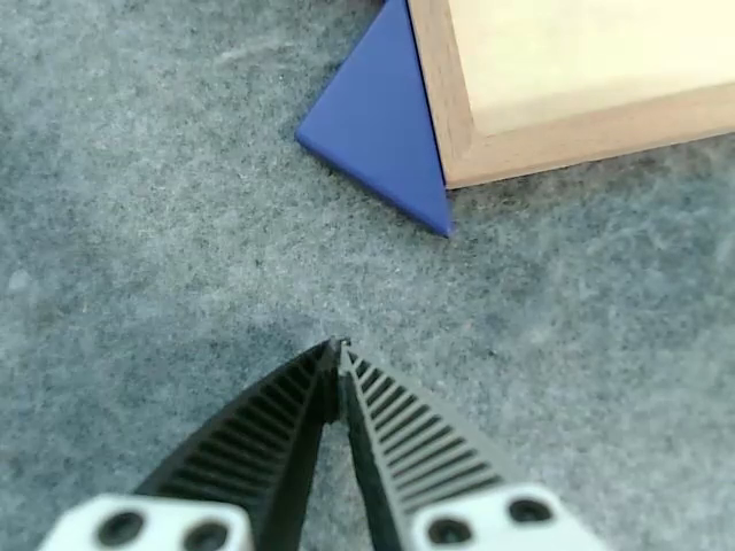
Prompt: quick q: the surface at (519, 498) farther from cam than the surface at (340, 454)? Reply YES or NO.
Response: NO

